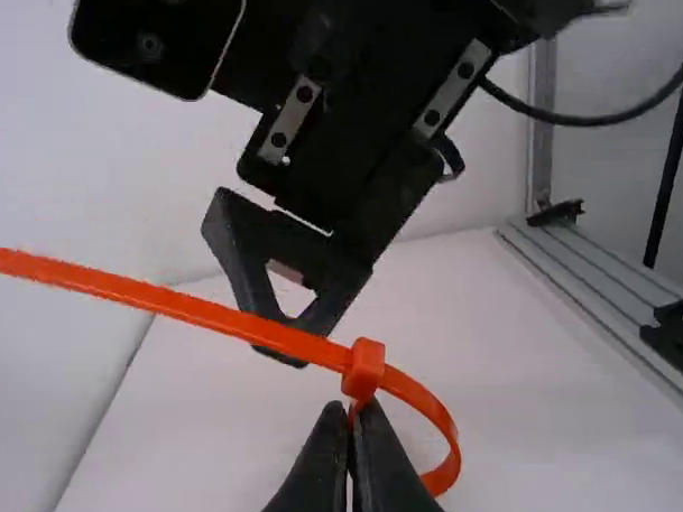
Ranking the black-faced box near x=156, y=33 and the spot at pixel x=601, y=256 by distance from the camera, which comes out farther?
the spot at pixel x=601, y=256

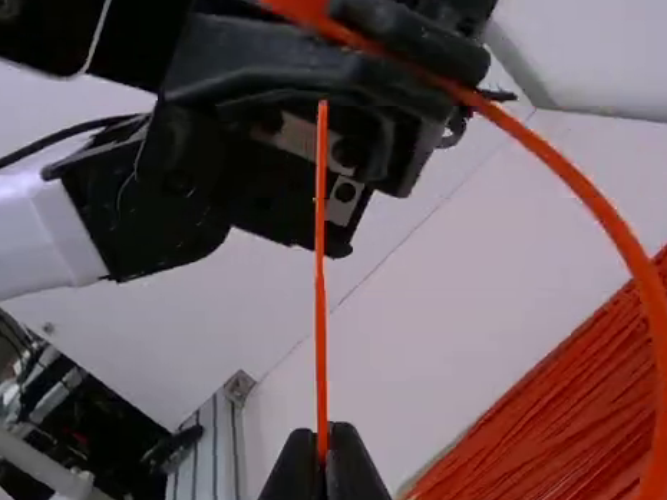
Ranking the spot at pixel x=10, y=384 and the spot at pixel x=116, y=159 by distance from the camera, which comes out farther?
the spot at pixel x=10, y=384

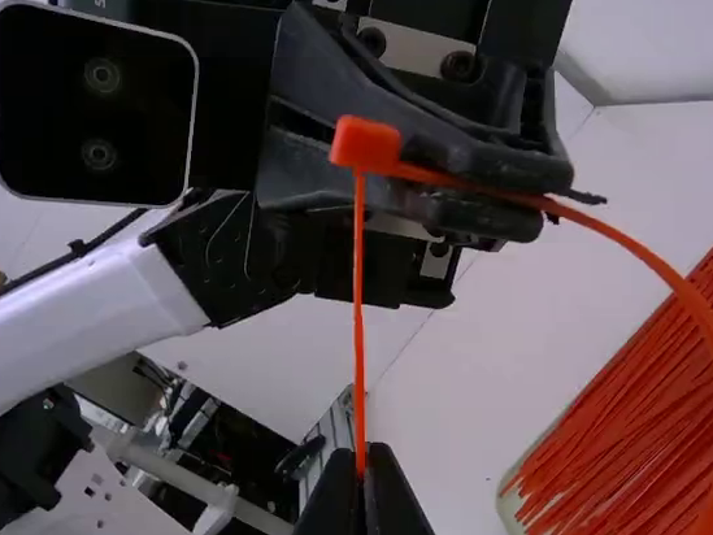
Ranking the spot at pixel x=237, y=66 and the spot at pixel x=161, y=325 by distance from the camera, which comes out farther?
the spot at pixel x=161, y=325

